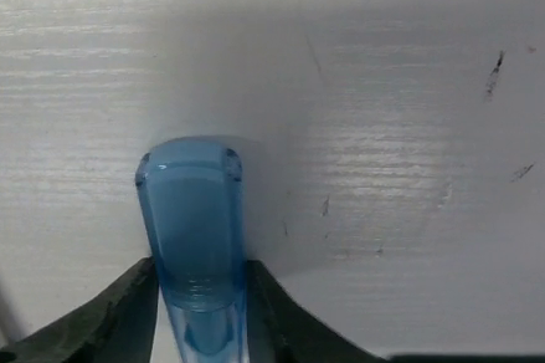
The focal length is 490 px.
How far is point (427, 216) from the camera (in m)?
0.133
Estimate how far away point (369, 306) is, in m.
0.152
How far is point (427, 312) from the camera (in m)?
0.152
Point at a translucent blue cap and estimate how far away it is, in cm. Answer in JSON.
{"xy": [189, 225], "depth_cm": 12.5}
